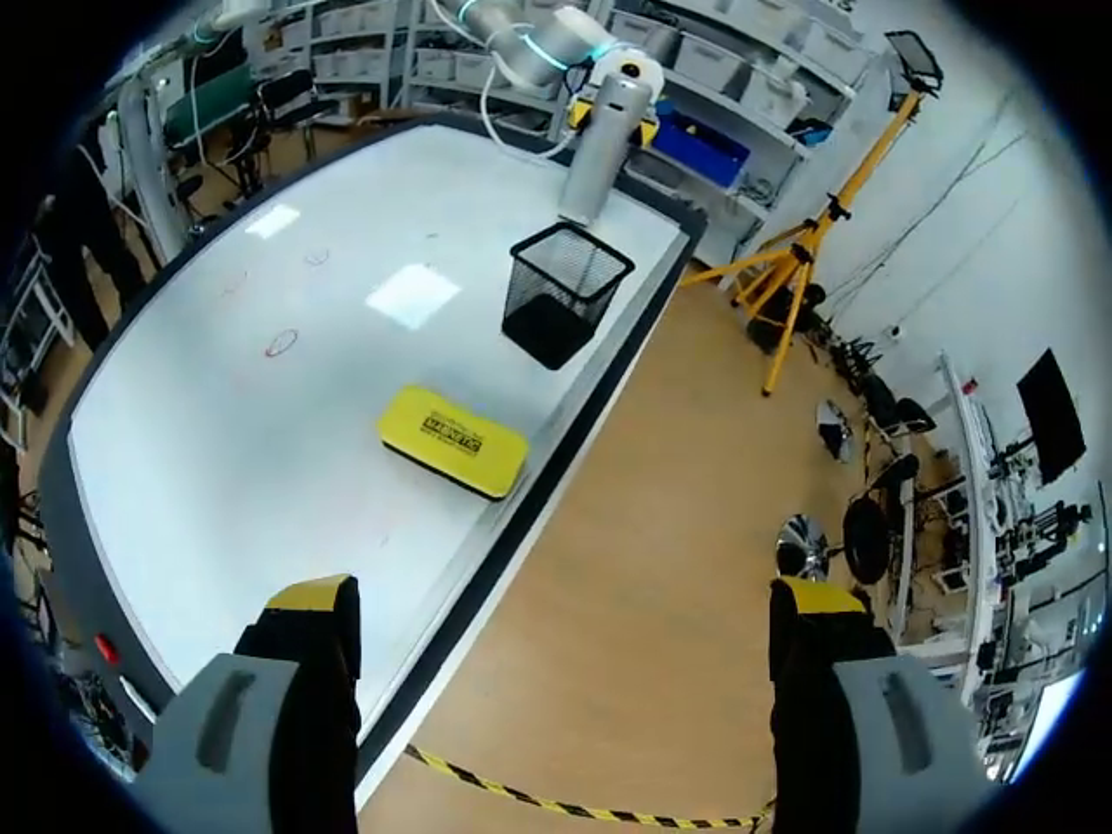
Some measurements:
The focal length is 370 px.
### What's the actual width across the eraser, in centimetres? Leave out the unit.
5.3

